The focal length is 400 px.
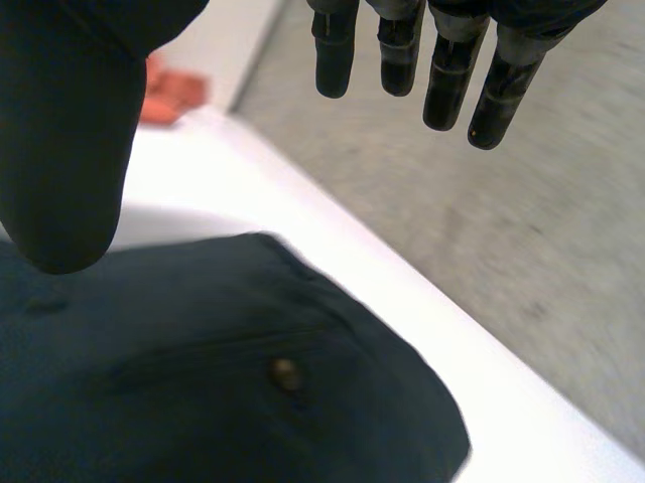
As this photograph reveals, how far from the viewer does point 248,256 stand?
0.403m

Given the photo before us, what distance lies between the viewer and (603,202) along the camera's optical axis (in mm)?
537

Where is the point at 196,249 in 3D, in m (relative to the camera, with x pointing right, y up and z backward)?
(-0.115, -0.010, -0.373)

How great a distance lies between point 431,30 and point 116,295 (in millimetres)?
658

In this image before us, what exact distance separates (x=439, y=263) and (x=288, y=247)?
312 millimetres

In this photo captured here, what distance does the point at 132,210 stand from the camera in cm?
37.4

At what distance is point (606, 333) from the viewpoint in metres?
0.534

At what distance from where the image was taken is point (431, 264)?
67.8cm

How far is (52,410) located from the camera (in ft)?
0.644

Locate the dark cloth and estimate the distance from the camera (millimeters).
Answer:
(181, 401), 209 millimeters

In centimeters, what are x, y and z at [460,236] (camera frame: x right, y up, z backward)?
(23.2, 0.2, -65.1)

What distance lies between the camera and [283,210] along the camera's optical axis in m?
0.585

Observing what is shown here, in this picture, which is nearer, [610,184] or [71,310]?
[71,310]

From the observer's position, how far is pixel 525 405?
470 mm

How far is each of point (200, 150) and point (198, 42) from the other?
1.111ft

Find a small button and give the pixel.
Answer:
(285,373)

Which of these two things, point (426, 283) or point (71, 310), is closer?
point (71, 310)

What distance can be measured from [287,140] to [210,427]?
722 millimetres

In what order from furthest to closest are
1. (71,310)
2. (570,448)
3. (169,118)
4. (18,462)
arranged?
(169,118), (570,448), (71,310), (18,462)
